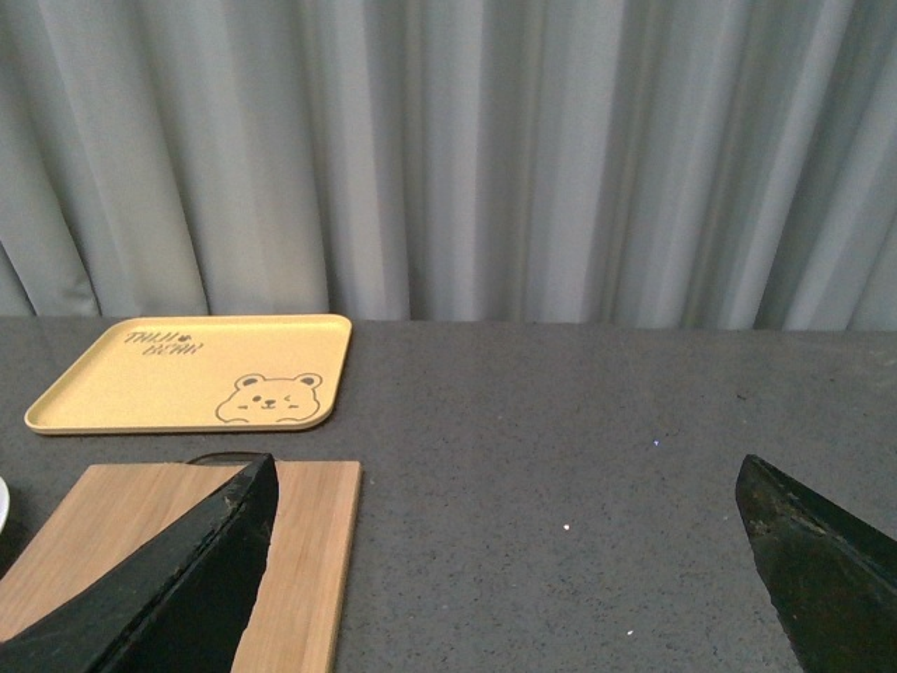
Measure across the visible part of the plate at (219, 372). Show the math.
Real size ≈ 31.5 cm
Opposite edges: (61, 377), (341, 371)
Size in pixels = √((341 − 61)² + (377 − 371)²) = 280 px
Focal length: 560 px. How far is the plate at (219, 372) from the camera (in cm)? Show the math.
Distance = focal length × real size ÷ size in pixels = 560 × 31.5 ÷ 280 = 63.0 cm
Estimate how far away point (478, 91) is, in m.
0.622
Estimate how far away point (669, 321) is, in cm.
76.3
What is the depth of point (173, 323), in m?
0.746
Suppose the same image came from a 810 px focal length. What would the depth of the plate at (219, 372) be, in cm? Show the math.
Distance = focal length × real size ÷ size in pixels = 810 × 31.5 ÷ 280 = 91.1 cm
